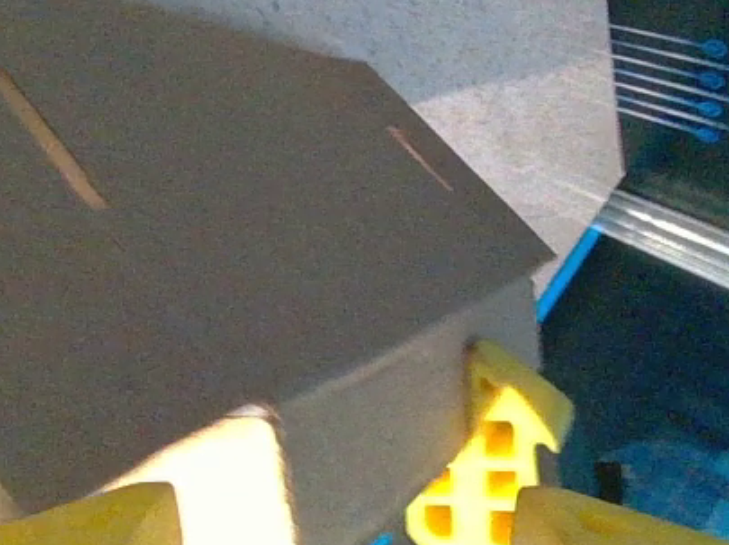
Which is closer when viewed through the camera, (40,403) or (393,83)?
(40,403)

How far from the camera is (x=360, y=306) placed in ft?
0.554

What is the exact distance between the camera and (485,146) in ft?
1.703

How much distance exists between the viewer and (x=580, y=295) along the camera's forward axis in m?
0.806

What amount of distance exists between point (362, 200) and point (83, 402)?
0.131 meters

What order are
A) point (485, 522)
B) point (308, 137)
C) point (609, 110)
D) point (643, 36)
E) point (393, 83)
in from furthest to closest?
1. point (609, 110)
2. point (643, 36)
3. point (393, 83)
4. point (308, 137)
5. point (485, 522)

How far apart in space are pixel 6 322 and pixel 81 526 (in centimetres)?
4.5

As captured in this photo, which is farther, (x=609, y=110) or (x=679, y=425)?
(x=679, y=425)

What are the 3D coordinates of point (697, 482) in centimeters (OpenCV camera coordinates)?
(31.8, 20.1, 68.1)

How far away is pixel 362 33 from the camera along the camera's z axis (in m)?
0.369

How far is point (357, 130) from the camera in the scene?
0.273 metres

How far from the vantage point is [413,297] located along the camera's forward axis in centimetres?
19.0

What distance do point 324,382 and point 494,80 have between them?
395 millimetres

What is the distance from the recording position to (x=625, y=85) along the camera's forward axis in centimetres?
64.1

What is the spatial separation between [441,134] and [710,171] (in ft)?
1.137

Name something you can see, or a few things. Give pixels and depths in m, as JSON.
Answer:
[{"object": "grey-brown box", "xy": [157, 232], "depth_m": 0.143}]

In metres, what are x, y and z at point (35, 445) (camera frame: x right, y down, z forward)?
(-0.046, 0.024, 0.096)

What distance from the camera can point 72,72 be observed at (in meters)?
0.170
